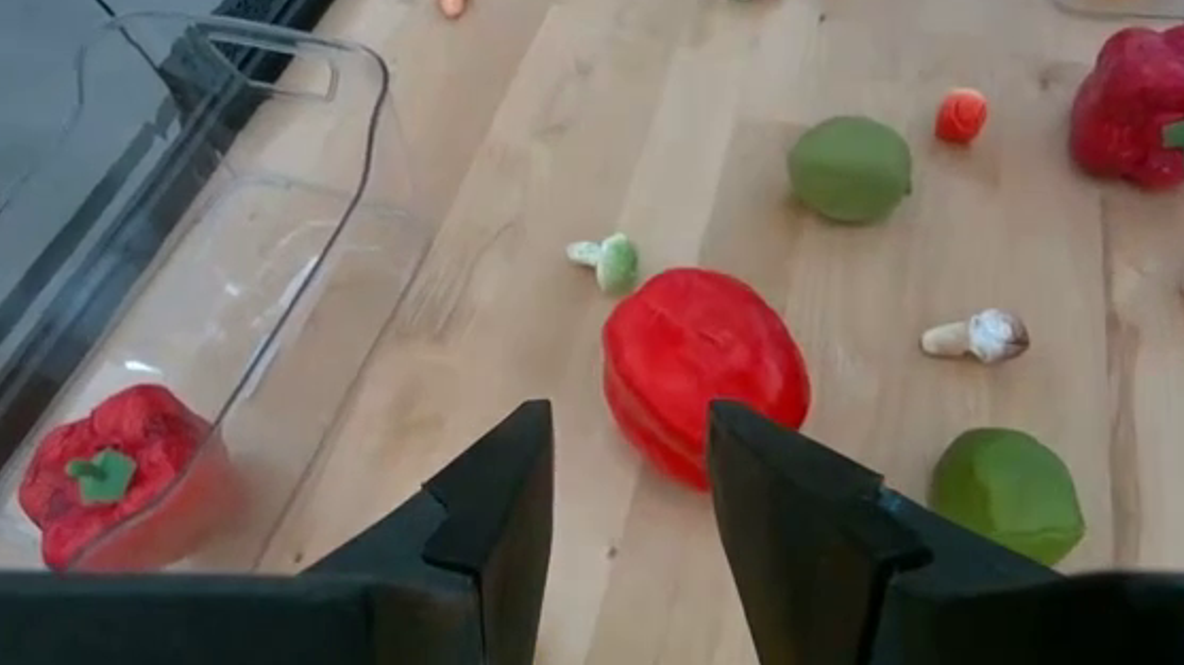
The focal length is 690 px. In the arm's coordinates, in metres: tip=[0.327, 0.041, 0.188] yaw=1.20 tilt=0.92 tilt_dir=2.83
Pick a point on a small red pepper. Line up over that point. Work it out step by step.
Small red pepper: at (128, 489)
Spot straight below the gripper: (637, 632)
Gap right in the image ≈ -0.183 m
Gap up in the image ≈ 0.041 m
Image right, in the arm's axes = (cos(yaw), sin(yaw)) = (cos(1.20), sin(1.20)) = (0.362, 0.932)
Image up, in the arm's axes = (-sin(yaw), cos(yaw)) = (-0.932, 0.362)
Move = gap right · image right + gap up · image up = -0.183 · (0.362, 0.932) + 0.041 · (-0.932, 0.362) = (-0.104, -0.156) m
New position = tip + move = (0.327, 0.041) + (-0.104, -0.156) = (0.223, -0.115) m
Distance to move = √((-0.104)² + (-0.156)²) = 0.187 m
Lined up before moving (within 0.02 m)? 0.187 ≥ 0.02, so no
